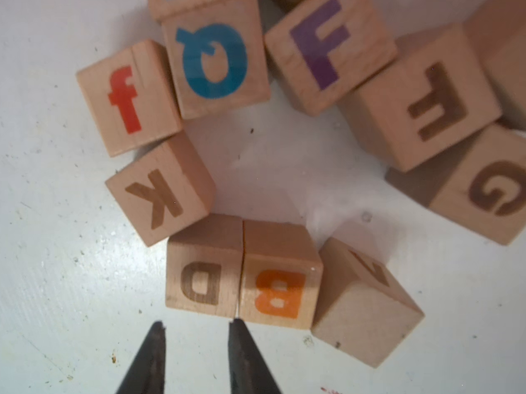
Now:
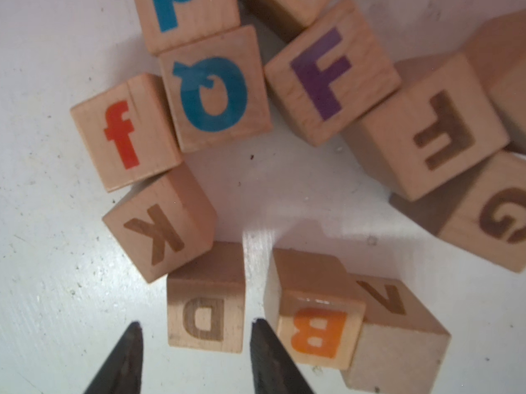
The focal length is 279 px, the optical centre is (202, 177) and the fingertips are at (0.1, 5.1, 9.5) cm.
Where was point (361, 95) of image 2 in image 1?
[359, 65]
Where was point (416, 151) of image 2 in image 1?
[410, 121]
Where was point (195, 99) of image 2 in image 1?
[197, 65]
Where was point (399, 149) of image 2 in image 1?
[393, 119]
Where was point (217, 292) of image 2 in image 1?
[215, 258]
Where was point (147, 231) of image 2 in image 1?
[147, 195]
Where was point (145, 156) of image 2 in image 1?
[147, 122]
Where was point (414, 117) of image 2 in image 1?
[409, 87]
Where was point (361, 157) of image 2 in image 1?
[357, 131]
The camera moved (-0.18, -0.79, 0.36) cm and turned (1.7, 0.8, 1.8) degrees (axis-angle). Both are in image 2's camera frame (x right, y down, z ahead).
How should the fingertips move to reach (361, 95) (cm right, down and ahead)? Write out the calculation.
Same point in image 1: (359, 65)
Lens distortion: small
Without the rotation = (359, 65) rotated by (-1.7, -0.8, -1.8) degrees = (349, 71)
Shift in y = 71 - 95 = -24 px
Pixels from centre = 71 - 177 = -106 px
Depth = (focal length · move down - pixels from centre · move ahead) / shift = (279 · (-0.79) - (-106) · 0.36) / (-24) = (-220.41 - (-38.16)) / (-24) = -182.25 / (-24) = 7.6 cm
Right of the camera ≈ 4.4 cm
Down from the camera ≈ -2.1 cm
Offset = (right, down, depth) - fingertips = (4.4, -2.1, 7.6) - (0.1, 5.1, 9.5) = (4.3, -7.2, -1.9) cm
If I closed now, would that point be between the fingertips? no
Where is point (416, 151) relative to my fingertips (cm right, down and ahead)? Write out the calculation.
Same point in image 1: (410, 121)
Lens distortion: small
Without the rotation = (410, 121) rotated by (-1.7, -0.8, -1.8) degrees = (401, 124)
Shift in y = 124 - 151 = -27 px
Pixels from centre = 124 - 177 = -53 px
Depth = (focal length · move down - pixels from centre · move ahead) / shift = (279 · (-0.79) - (-53) · 0.36) / (-27) = (-220.41 - (-19.08)) / (-27) = -201.33 / (-27) = 7.5 cm
Right of the camera = (x - centre x) · depth / focal length = (416 - 202) · 7.5 / 279 = 5.8 cm
Down from the camera = (y - centre y) · depth / focal length = (151 - 177) · 7.5 / 279 = -0.7 cm
Offset = (right, down, depth) - fingertips = (5.8, -0.7, 7.5) - (0.1, 5.1, 9.5) = (5.7, -5.8, -2.0) cm
If I closed now, would that point be between the fingertips? no
